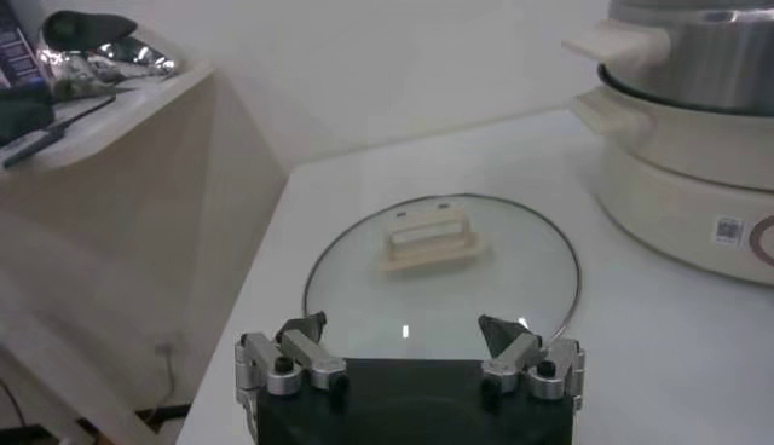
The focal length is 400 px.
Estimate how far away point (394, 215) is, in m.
0.512
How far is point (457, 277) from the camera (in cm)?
40.3
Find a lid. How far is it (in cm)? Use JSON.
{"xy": [448, 260], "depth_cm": 38.9}
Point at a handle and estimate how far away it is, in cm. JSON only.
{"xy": [619, 44], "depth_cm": 28.9}
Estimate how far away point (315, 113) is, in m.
0.686
